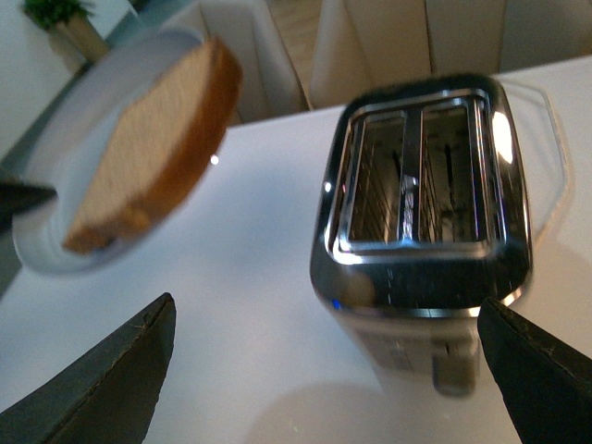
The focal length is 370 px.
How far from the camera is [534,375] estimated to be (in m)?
0.079

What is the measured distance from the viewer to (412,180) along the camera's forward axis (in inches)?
11.37

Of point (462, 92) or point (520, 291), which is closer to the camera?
point (520, 291)

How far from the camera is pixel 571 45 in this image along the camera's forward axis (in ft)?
1.969

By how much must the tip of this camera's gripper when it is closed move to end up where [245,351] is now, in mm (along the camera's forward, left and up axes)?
(412, 78, -151)

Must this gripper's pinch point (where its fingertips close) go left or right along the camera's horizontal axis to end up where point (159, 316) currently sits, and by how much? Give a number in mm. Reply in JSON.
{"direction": "left", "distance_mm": 41}

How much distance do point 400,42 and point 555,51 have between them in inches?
10.79

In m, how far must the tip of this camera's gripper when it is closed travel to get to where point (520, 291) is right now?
0.163

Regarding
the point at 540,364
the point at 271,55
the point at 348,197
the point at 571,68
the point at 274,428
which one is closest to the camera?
the point at 540,364

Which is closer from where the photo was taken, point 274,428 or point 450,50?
point 274,428

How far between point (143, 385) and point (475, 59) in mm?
845

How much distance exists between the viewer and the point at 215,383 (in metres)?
0.498

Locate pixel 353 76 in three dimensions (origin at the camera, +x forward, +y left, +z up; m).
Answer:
(0.756, -0.119, 0.309)

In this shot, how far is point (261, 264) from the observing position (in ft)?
1.978

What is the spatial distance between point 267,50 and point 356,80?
0.215 metres

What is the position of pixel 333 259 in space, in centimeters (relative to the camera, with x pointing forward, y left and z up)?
(26.5, -2.7, -2.4)

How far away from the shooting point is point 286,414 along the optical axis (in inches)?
16.96

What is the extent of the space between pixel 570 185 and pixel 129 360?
0.544 meters

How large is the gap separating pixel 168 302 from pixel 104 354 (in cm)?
2.3

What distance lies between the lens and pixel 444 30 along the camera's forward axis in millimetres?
728

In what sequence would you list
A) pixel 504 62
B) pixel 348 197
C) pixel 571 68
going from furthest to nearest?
1. pixel 504 62
2. pixel 571 68
3. pixel 348 197

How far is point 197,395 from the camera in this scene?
1.626 ft

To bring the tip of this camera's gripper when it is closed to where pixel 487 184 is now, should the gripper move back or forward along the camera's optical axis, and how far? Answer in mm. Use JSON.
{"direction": "forward", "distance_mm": 149}

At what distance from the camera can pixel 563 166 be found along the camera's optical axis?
1.564 feet

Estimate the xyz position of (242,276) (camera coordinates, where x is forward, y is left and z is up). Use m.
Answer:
(0.603, 0.087, -0.081)

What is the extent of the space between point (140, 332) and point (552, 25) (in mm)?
790

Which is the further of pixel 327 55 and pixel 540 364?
pixel 327 55
